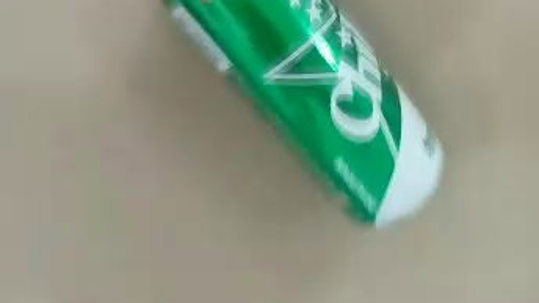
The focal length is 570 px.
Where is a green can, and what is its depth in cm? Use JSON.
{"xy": [248, 2], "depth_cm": 17.8}
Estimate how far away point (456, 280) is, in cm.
31.6
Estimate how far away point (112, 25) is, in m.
0.219
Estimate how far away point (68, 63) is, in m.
0.221
